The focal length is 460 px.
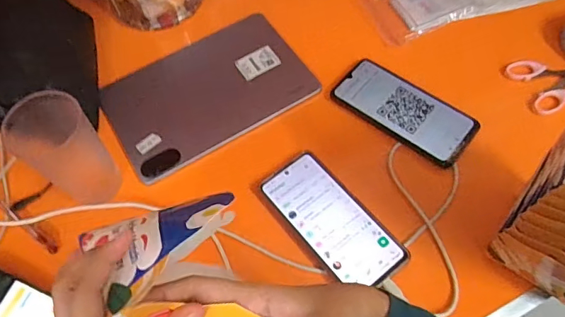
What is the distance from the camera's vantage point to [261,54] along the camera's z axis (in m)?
0.616

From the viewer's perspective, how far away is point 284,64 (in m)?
0.611

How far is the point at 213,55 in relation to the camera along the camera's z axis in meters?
0.621

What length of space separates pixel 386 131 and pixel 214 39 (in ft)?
0.875

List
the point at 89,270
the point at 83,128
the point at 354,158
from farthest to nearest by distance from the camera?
the point at 354,158, the point at 83,128, the point at 89,270

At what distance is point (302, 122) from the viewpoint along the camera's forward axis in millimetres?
560

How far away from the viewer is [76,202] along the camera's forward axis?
538mm

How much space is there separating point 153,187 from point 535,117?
18.41 inches

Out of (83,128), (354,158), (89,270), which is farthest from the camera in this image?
(354,158)

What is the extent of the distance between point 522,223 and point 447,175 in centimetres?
14.2

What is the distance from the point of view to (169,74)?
61.1 centimetres

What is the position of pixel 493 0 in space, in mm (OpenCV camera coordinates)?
(298, -223, 649)

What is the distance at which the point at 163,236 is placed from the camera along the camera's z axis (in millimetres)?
289

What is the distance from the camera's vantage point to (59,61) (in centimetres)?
56.8

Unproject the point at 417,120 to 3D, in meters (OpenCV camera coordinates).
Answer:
(0.161, -0.045, 0.551)

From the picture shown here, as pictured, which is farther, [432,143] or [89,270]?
[432,143]

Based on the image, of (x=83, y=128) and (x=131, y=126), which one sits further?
(x=131, y=126)

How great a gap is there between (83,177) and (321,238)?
0.889 ft

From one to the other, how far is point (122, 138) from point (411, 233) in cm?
36.1

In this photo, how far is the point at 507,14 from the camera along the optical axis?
2.045ft

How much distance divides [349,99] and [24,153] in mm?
367

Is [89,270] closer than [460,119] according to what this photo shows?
Yes

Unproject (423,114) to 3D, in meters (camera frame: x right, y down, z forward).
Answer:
(0.170, -0.052, 0.553)
